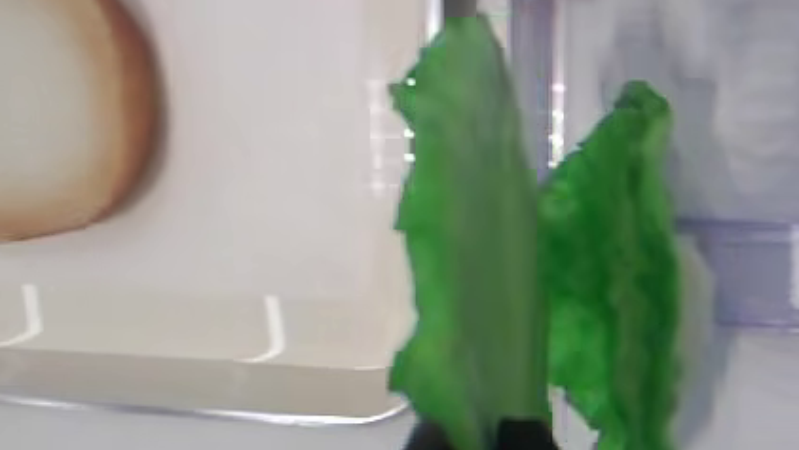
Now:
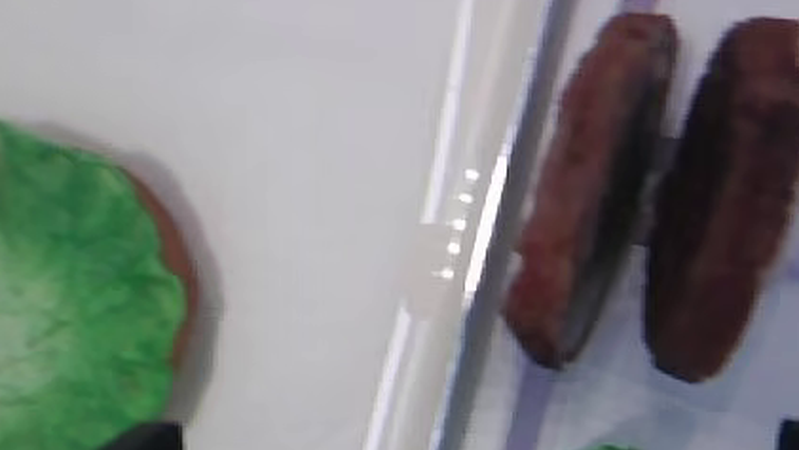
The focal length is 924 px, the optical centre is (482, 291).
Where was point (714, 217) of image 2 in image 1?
out of view
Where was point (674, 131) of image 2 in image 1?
out of view
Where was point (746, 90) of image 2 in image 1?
out of view
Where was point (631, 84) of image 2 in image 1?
out of view
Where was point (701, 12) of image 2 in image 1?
out of view
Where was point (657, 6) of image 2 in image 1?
out of view
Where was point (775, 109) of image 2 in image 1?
out of view
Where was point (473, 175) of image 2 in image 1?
out of view
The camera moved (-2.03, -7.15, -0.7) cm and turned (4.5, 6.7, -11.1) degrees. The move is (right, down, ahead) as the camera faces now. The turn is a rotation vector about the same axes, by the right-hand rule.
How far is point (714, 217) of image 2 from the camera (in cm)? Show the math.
Same point in image 1: out of view, so can't triangulate
Estimated depth ≈ 19.3 cm
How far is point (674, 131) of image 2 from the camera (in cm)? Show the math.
Same point in image 1: out of view, so can't triangulate
Estimated depth ≈ 28.2 cm
